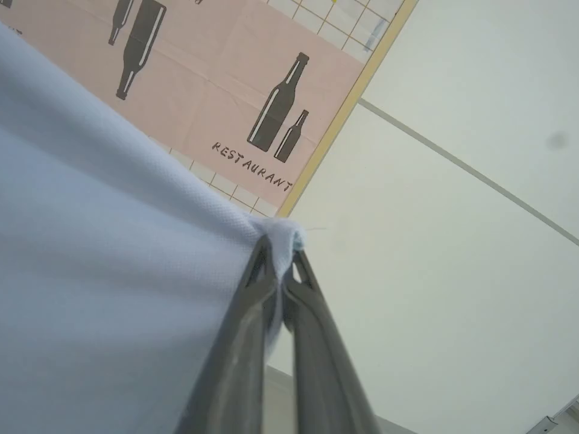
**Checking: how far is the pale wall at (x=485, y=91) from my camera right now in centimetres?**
Close to 69.5 centimetres.

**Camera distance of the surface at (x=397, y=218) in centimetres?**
That's 79.0 centimetres.

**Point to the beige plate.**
There isn't a beige plate in this view.

